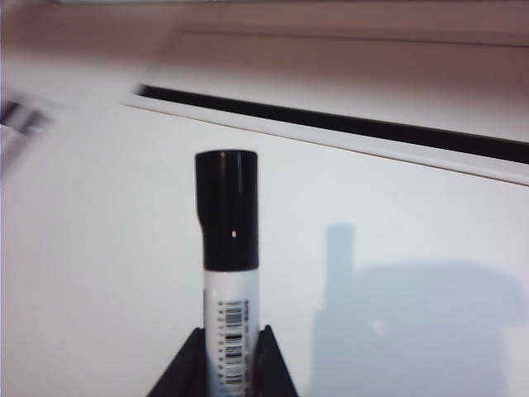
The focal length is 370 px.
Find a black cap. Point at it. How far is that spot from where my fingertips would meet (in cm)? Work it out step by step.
Where the fingertips would meet: at (234, 343), depth ≈ 9.6 cm
Black cap: at (226, 173), depth ≈ 9.7 cm
Ahead = object depth − fingertip depth = 9.7 − 9.6 = 0.1 cm
Right of the fingertips ≈ -0.2 cm
Down from the fingertips ≈ -4.3 cm
Total distance = √(ahead² + right² + down²) = √(0.1² + (-0.2)² + (-4.3)²) = 4.3 cm
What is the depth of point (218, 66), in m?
0.373
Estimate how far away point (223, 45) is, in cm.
38.7
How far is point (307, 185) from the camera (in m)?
0.264
